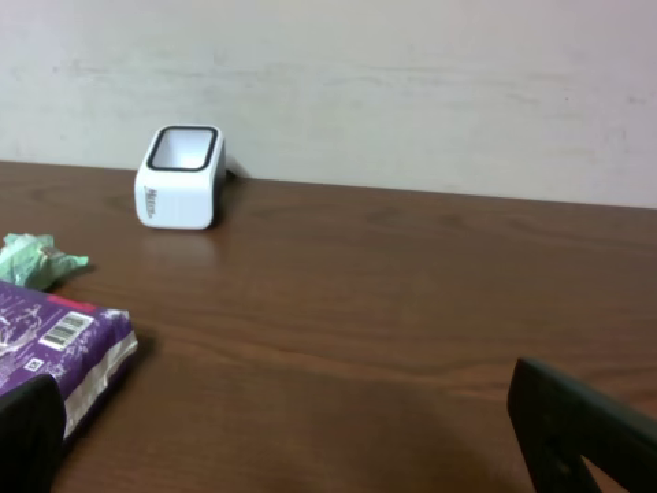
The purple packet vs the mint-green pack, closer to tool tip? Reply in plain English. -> The closer one is the purple packet.
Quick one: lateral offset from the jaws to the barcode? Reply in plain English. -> 12.8cm to the left, more or less.
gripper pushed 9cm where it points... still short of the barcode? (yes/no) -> yes
